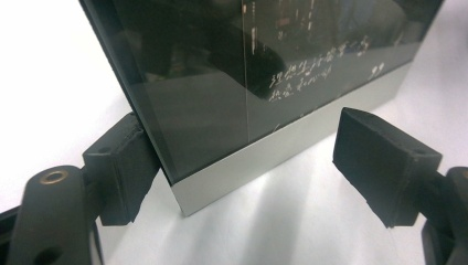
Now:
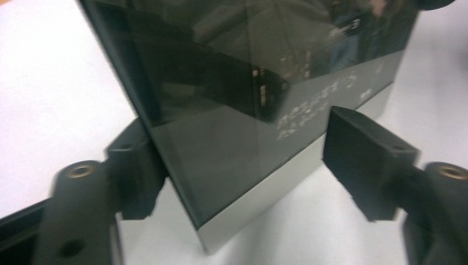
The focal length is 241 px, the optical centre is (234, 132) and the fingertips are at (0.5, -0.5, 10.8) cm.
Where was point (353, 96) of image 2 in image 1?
[364, 68]
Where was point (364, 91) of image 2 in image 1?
[377, 64]
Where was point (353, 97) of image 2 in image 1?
[364, 69]
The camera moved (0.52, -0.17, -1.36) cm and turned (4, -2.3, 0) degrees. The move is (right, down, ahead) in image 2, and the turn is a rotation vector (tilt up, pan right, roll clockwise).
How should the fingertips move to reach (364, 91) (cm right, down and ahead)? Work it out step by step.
Same point in image 1: (377, 64)
Lens distortion: small
With the camera's turn undone = (377, 64) rotated by (-4, 2.3, 0) degrees = (388, 80)
Shift in x = 388 - 364 = 24 px
Pixels from centre = 388 - 234 = 154 px
Depth = (focal length * move right - pixels from centre * move ahead) / shift = (241 * 0.52 - 154 * (-1.36)) / 24 = (125.32 - (-209.44)) / 24 = 334.76 / 24 = 13.9 cm
Right of the camera = (x - centre x) * depth / focal length = (364 - 234) * 13.9 / 241 = 7.5 cm
Down from the camera = (y - centre y) * depth / focal length = (91 - 132) * 13.9 / 241 = -2.4 cm
Offset = (right, down, depth) - fingertips = (7.5, -2.4, 13.9) - (0.5, -0.5, 10.8) = (7.0, -1.9, 3.1) cm
If I closed now, would that point be between the fingertips? no
